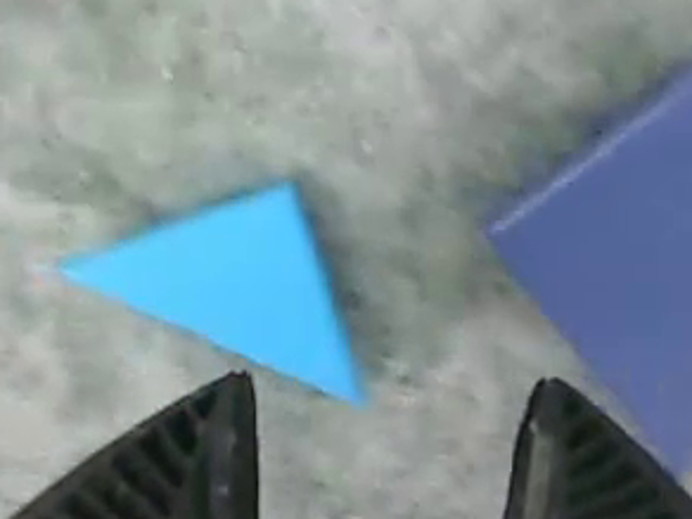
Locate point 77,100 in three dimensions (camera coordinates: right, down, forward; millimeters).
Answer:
(-38, -22, 149)

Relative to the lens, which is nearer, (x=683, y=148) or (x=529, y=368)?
(x=683, y=148)

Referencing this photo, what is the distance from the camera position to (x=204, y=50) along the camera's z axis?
0.148m

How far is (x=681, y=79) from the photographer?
0.149 m

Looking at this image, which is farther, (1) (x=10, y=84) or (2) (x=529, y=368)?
(2) (x=529, y=368)

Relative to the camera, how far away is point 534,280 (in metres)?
0.154

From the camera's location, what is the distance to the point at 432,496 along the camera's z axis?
0.178 meters

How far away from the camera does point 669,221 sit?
0.499ft

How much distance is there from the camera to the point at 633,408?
162mm

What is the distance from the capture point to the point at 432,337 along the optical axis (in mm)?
167

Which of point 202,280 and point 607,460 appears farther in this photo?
point 202,280

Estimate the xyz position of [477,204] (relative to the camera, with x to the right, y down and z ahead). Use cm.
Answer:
(1.9, -0.8, 15.9)

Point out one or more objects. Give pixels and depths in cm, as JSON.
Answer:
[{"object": "small light blue triangle", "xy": [240, 287], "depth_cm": 15.2}, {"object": "mid-sized dark blue triangle", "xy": [645, 247], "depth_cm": 15.3}]

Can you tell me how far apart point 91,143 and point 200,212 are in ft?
0.060

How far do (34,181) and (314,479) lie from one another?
6.5cm

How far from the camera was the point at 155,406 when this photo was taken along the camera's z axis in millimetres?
168

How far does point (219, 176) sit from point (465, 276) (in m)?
0.040

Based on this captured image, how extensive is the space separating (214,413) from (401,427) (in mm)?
60
